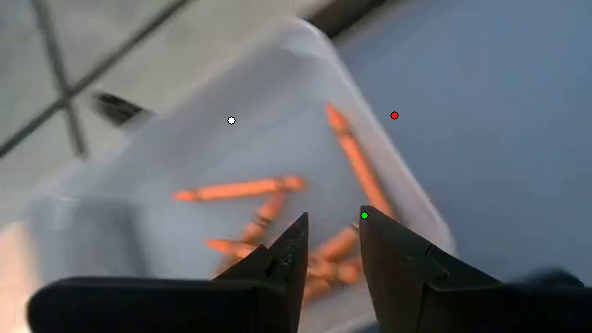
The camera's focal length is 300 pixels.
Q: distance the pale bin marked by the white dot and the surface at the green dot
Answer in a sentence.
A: It's about 11.5cm.
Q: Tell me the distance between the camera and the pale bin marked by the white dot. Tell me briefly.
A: Somewhere near 18.3cm.
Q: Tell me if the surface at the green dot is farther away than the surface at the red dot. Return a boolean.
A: false
